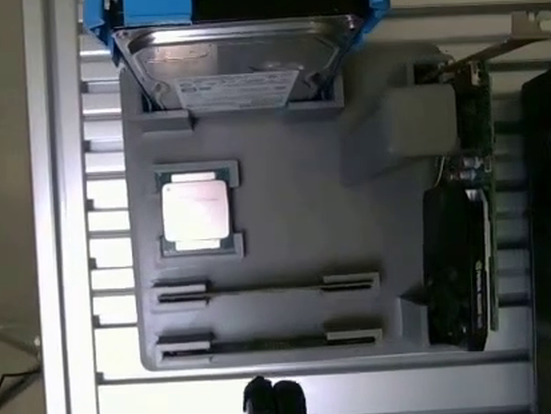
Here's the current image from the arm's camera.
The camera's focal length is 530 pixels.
farther item, the square silver processor chip at [195, 207] vs the hard drive at [236, 43]: the square silver processor chip
width across the square silver processor chip at [195, 207]: 4 cm
the square silver processor chip at [195, 207] distance from the hard drive at [236, 43]: 14 cm
